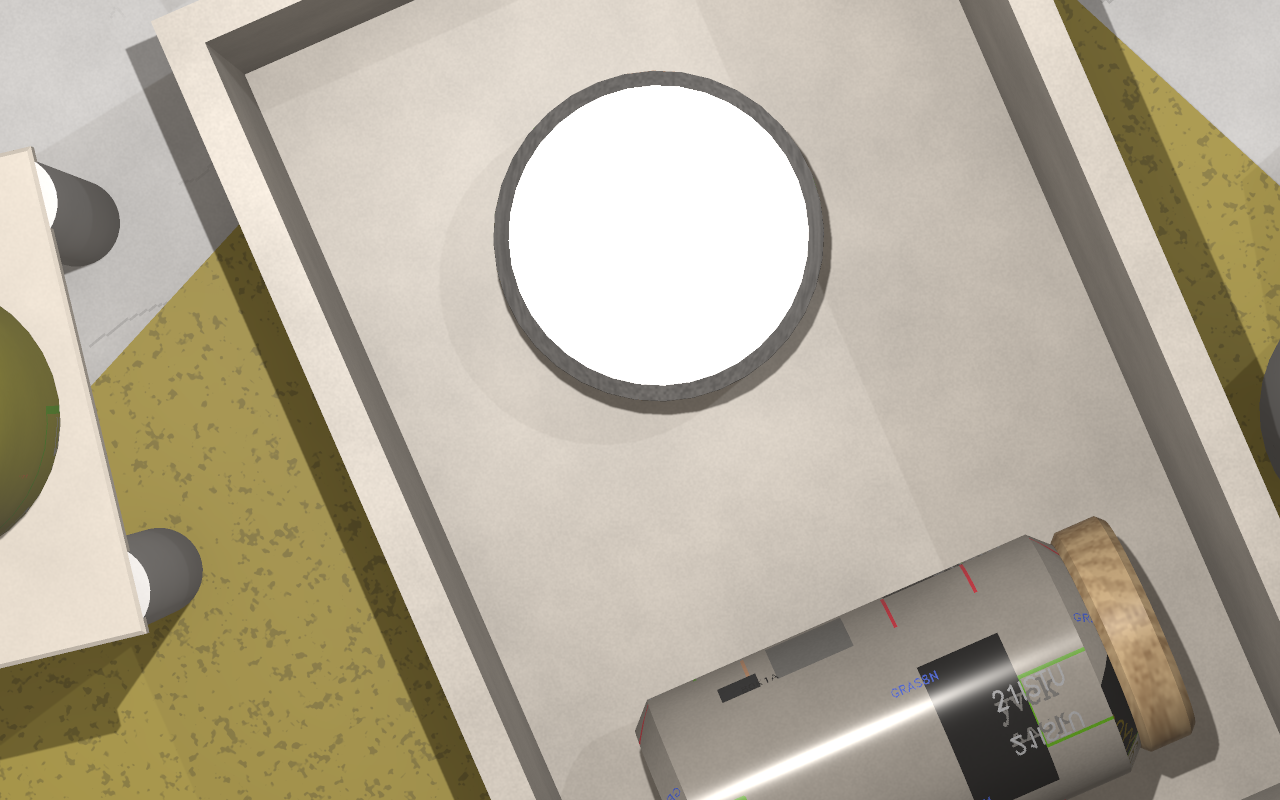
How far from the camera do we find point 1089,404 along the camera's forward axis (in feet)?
4.19

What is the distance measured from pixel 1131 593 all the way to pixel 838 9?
0.18 m

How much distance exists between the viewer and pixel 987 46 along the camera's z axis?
4.120ft

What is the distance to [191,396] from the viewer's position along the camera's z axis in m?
1.28

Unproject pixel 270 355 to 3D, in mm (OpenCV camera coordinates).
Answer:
(-98, -12, 1280)

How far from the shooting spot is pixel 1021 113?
1.24 metres

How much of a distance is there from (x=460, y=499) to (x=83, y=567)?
16.0 centimetres

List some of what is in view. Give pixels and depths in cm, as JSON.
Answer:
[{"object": "can", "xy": [658, 236], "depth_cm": 124.2}]

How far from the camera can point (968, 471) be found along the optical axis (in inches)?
50.28

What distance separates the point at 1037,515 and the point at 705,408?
9.2 cm

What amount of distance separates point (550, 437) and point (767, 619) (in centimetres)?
7.5

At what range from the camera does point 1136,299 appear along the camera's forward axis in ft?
3.83

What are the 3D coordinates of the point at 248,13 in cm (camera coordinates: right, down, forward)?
(-9.4, -9.3, 116.0)

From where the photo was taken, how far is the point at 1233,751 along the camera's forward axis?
4.191 ft

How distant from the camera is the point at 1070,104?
3.806 ft
